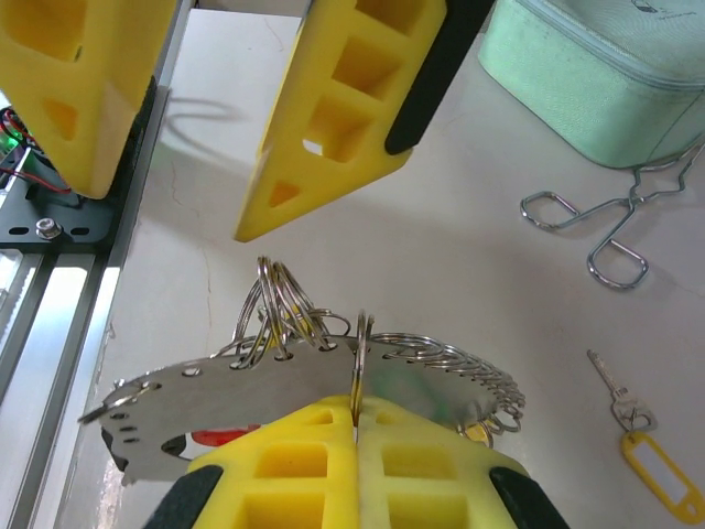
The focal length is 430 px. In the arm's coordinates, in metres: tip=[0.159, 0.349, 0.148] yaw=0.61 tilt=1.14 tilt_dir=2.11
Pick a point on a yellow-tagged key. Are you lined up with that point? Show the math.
Yellow-tagged key: pixel (644, 456)
Spot straight below the gripper: (311, 516)
Offset right in the picture ≈ 0.181 m
Offset up in the picture ≈ 0.033 m
Picture right, in the arm's axes = (cos(yaw), sin(yaw)) = (cos(0.61), sin(0.61)) = (0.820, 0.573)
Picture up, in the arm's axes = (-sin(yaw), cos(yaw)) = (-0.573, 0.820)
Move = offset right * picture right + offset up * picture up = 0.181 * (0.820, 0.573) + 0.033 * (-0.573, 0.820) = (0.130, 0.131) m
New position = tip + move = (0.159, 0.349) + (0.130, 0.131) = (0.289, 0.480) m
Distance to move = sqrt(0.130^2 + 0.131^2) = 0.185 m
Lined up (within 0.02 m)? 0.185 >= 0.02, so no
